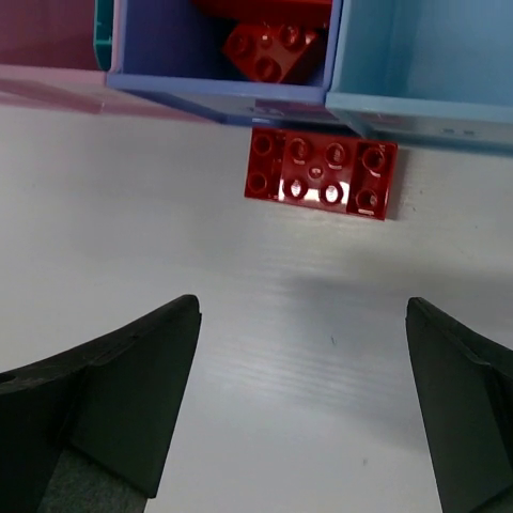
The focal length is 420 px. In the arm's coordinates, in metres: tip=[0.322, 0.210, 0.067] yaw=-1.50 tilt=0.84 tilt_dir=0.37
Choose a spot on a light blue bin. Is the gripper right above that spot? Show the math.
Light blue bin: at (469, 53)
Spot straight below the gripper: (339, 285)
Error right in the image ≈ 0.055 m
Error up in the image ≈ 0.099 m
Image right, in the arm's axes = (cos(yaw), sin(yaw)) = (cos(-1.50), sin(-1.50)) = (0.071, -0.997)
Image up, in the arm's axes = (-sin(yaw), cos(yaw)) = (0.997, 0.071)
Move = error right * image right + error up * image up = 0.055 * (0.071, -0.997) + 0.099 * (0.997, 0.071) = (0.103, -0.048) m
Target = tip + move = (0.322, 0.210) + (0.103, -0.048) = (0.425, 0.162) m
Length of the move = sqrt(0.103^2 + (-0.048)^2) = 0.114 m
Lined up (within 0.02 m)? 0.114 >= 0.02, so no
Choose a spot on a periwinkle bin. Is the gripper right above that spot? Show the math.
Periwinkle bin: at (168, 47)
Spot straight below the gripper: (339, 285)
Error right in the image ≈ -0.053 m
Error up in the image ≈ 0.096 m
Image right, in the arm's axes = (cos(yaw), sin(yaw)) = (cos(-1.50), sin(-1.50)) = (0.071, -0.997)
Image up, in the arm's axes = (-sin(yaw), cos(yaw)) = (0.997, 0.071)
Move = error right * image right + error up * image up = -0.053 * (0.071, -0.997) + 0.096 * (0.997, 0.071) = (0.092, 0.060) m
Target = tip + move = (0.322, 0.210) + (0.092, 0.060) = (0.414, 0.270) m
Length of the move = sqrt(0.092^2 + 0.060^2) = 0.110 m
Lined up (within 0.02 m)? 0.110 >= 0.02, so no
